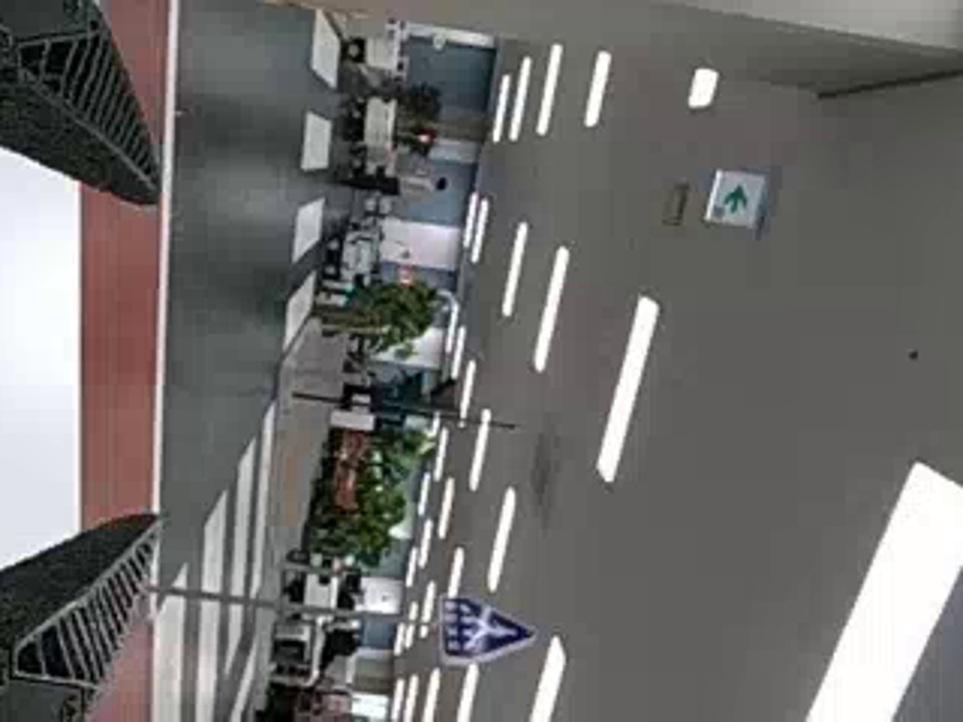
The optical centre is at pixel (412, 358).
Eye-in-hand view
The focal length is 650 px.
[request] Find the small white label in the camera frame (x right, y down, z forward) and report its coordinates in cm.
[reply] (147.9, -74.6, 294.0)
[request] Camera-frame coordinates of the blue-and-white sign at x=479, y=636 (x right, y down, z forward), in cm?
[reply] (34.7, 143.4, 334.8)
